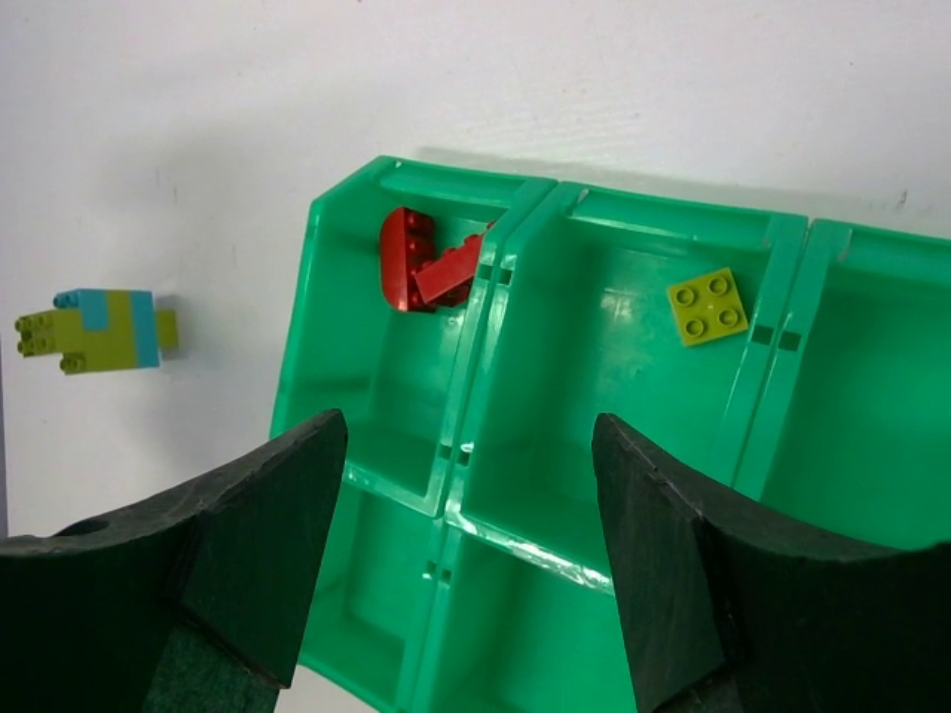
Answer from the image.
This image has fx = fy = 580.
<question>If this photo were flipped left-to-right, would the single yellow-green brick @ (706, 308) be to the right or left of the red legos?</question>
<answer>left</answer>
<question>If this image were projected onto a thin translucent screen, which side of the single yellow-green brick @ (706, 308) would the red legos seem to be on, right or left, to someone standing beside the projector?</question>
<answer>left</answer>
